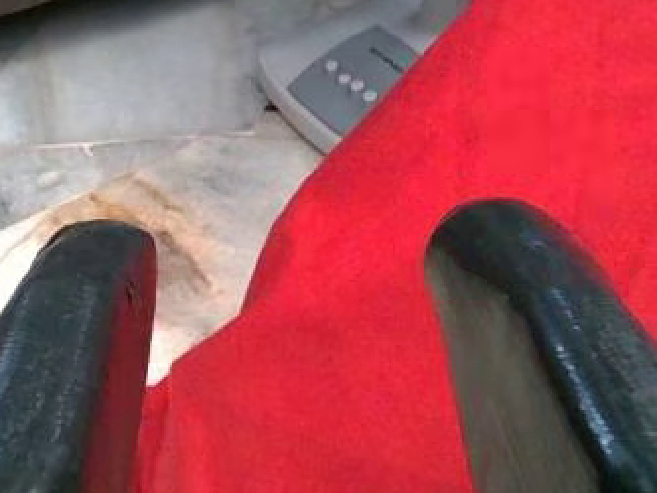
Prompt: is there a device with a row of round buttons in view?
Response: yes, there is

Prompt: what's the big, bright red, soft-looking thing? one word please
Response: cloth

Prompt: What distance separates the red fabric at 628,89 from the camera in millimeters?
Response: 296 millimetres, roughly.

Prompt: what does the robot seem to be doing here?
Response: it seems to be handling a piece of red cloth.

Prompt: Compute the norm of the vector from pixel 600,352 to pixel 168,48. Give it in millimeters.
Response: Close to 823 millimetres.

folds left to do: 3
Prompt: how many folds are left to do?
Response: there are 3 folds left to do.

